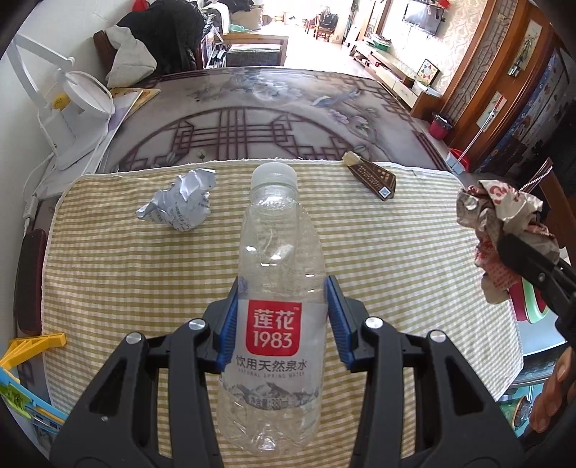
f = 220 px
Say the depth of the red square label. (in cm) Number only. Don't guess: give "n/a" if it isn't shown. -> 8.4
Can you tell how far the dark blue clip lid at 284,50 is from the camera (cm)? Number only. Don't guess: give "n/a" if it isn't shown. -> n/a
How far into the scene is point 364,205, counting from the camera (cm)? Number only. -> 28.7
At which pixel can you see a yellow-and-white checked cloth, and how far away, in cm? Don't guess: give "n/a" if it isn't shown. -> 360,252, 25.1 cm
